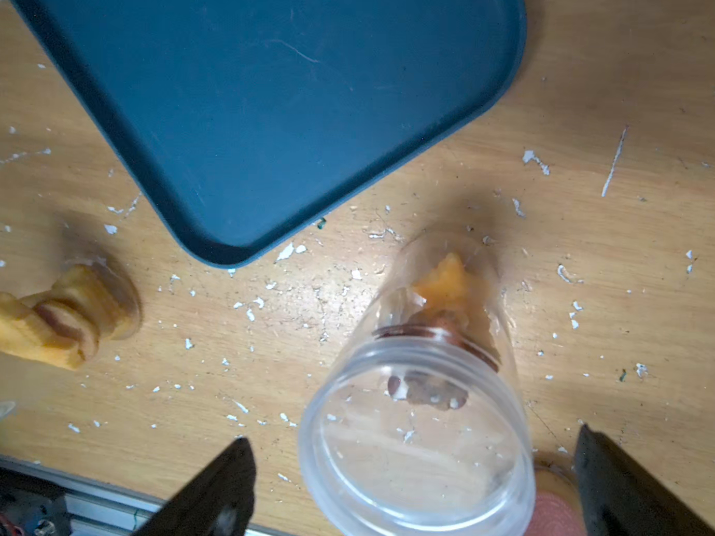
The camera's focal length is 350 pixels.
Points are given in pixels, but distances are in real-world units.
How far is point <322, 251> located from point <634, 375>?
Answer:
19.8 centimetres
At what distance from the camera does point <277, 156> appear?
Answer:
20.3 centimetres
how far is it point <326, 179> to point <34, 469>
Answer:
38.3 centimetres
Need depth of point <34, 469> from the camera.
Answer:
36.8 centimetres
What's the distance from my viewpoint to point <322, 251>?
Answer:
21.7 centimetres
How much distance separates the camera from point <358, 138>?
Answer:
18.6 centimetres
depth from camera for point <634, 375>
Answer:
18.3 centimetres
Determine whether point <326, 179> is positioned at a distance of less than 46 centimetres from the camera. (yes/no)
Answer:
yes
